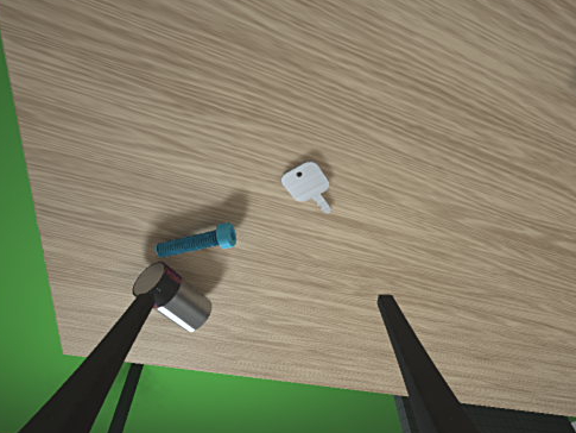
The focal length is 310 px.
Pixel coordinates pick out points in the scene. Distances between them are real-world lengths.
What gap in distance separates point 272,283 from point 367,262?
0.287ft

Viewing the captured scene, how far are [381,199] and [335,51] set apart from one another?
0.105 metres

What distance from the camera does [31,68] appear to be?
16.3 centimetres

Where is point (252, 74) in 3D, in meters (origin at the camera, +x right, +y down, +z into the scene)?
(-0.019, -0.075, 0.167)

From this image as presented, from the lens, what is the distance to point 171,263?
0.265m

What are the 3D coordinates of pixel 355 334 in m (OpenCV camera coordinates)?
(0.078, 0.135, 0.354)

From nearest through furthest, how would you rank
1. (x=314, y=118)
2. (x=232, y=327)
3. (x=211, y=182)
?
(x=314, y=118)
(x=211, y=182)
(x=232, y=327)

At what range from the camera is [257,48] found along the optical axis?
6.23 inches

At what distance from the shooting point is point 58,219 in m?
0.230

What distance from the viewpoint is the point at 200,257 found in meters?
0.261

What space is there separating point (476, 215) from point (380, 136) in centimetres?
11.0

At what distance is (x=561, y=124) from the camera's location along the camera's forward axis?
18.9cm

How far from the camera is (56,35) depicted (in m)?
0.153

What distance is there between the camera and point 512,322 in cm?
34.5

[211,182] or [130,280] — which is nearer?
[211,182]

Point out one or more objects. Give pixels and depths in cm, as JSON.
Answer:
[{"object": "key", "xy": [307, 183], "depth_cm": 21.0}, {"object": "bolt", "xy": [198, 242], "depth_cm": 23.0}, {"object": "battery", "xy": [173, 296], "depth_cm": 25.1}]

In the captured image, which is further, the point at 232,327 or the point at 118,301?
the point at 232,327

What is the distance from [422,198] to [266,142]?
119 millimetres
